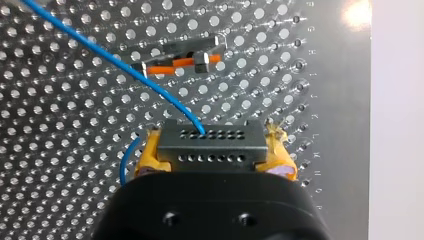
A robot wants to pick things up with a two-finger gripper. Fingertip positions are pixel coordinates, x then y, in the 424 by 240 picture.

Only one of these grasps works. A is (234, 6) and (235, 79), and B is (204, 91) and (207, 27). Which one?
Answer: B

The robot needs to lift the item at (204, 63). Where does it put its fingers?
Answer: [[189, 43], [217, 80]]

